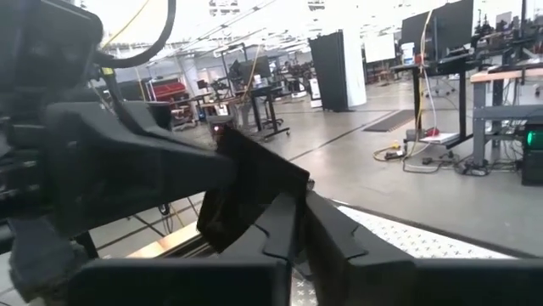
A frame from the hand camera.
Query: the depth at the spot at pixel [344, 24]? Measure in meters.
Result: It's about 5.241 m away.
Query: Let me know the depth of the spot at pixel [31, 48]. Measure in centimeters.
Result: 13.3 cm.
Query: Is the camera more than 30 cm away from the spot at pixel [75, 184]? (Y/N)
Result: N
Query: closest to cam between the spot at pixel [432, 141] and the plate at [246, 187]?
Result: The plate at [246, 187], by the look of it.
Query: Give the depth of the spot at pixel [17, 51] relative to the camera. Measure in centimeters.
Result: Approximately 13.1 cm.
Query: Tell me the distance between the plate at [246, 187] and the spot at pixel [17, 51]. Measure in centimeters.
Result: ~12.7 cm
